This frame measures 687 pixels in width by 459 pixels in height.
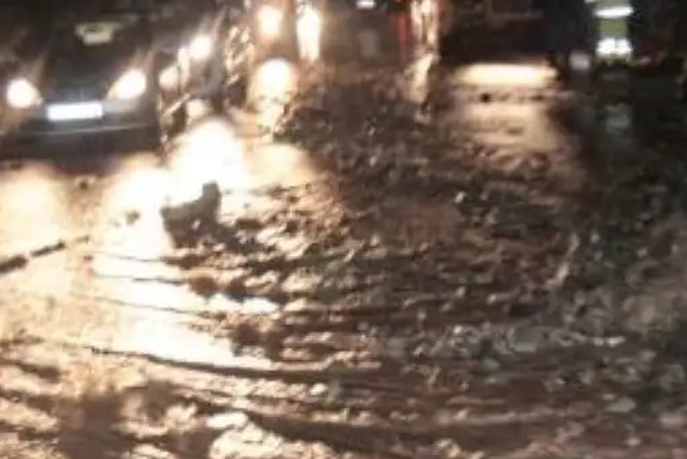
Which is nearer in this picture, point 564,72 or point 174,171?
point 174,171

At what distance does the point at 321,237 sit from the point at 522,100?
10382mm

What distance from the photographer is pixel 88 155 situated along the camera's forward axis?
1927 cm

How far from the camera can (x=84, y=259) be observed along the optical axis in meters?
12.2

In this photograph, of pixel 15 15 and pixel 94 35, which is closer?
pixel 94 35

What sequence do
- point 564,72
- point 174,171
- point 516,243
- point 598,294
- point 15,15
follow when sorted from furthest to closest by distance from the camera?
point 15,15 → point 564,72 → point 174,171 → point 516,243 → point 598,294

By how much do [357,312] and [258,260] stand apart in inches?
77.8

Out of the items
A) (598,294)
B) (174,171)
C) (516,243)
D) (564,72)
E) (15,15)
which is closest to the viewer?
(598,294)

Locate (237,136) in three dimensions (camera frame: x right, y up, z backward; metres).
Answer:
(-1.23, 1.09, -20.62)

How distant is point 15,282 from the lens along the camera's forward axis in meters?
11.3

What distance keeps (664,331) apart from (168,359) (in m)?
2.49

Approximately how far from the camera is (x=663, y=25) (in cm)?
2984

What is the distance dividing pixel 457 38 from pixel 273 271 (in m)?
17.6

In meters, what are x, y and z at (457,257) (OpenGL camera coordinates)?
(0.74, -0.18, -11.55)

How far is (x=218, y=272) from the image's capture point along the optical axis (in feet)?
37.9

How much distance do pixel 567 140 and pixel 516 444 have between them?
36.1 ft

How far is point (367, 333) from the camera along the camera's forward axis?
952 cm

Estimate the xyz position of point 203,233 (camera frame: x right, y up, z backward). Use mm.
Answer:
(-1037, -30, -13116)

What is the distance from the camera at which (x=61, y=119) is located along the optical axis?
62.6 feet

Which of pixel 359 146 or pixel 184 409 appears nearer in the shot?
pixel 184 409

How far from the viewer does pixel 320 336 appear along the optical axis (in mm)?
9498

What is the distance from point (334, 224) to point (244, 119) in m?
9.58

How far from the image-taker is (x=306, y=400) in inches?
320
